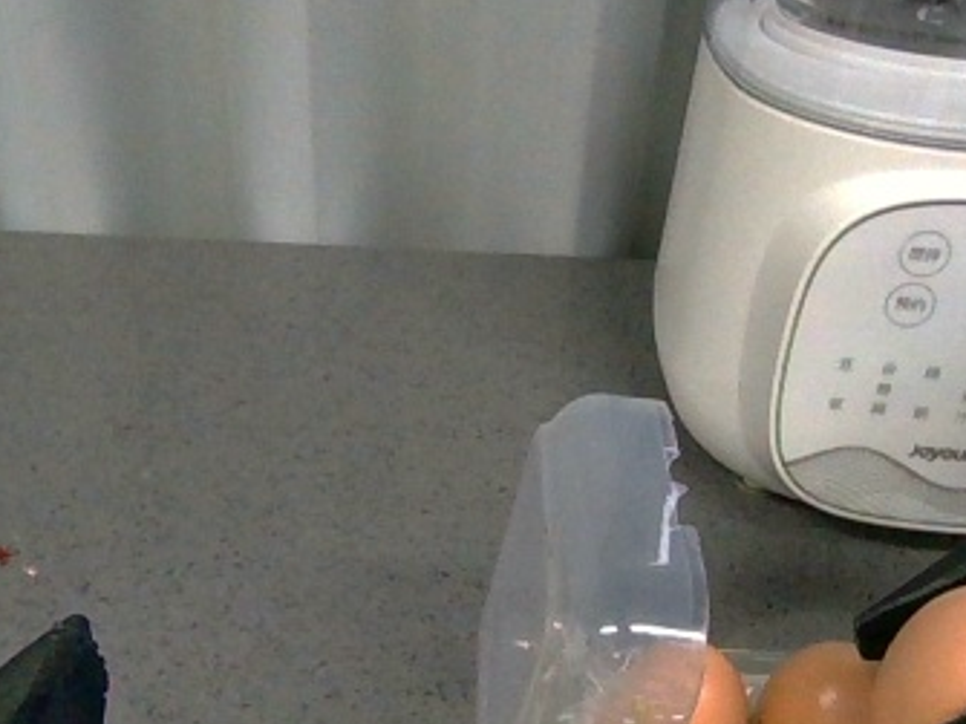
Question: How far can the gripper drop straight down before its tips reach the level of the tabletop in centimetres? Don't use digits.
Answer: Twenty-one centimetres

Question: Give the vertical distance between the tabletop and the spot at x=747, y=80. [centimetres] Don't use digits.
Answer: Seventeen centimetres

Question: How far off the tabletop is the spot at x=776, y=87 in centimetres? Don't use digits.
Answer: Seventeen centimetres

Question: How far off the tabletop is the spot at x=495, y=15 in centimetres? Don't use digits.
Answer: Fourteen centimetres

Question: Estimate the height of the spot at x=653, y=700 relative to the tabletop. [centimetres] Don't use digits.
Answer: Eleven centimetres

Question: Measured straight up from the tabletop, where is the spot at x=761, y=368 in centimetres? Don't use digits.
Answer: Eight centimetres

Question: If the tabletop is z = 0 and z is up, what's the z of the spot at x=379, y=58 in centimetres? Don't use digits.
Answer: Eleven centimetres

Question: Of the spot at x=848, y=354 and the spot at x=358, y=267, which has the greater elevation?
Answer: The spot at x=848, y=354

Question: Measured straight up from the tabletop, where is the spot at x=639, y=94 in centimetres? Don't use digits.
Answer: Ten centimetres

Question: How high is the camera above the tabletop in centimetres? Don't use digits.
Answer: Twenty-eight centimetres

